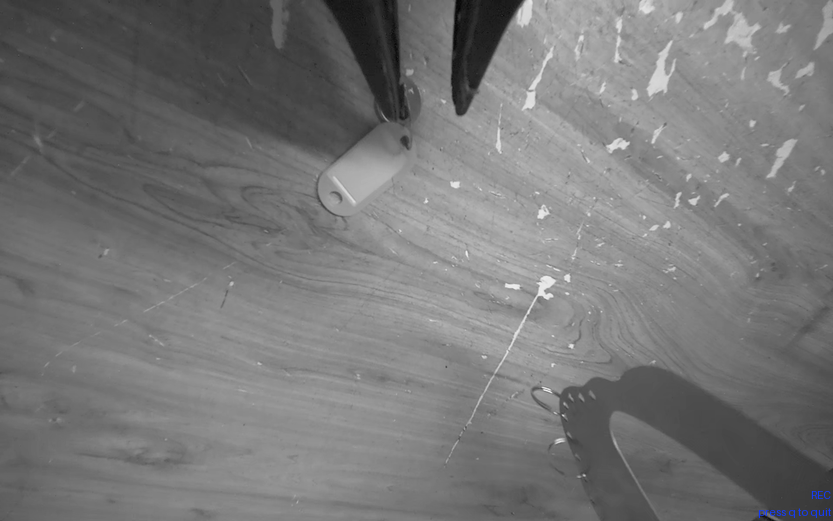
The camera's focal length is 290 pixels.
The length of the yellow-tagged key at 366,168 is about 0.050 meters.
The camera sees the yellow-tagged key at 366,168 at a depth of 0.129 meters.
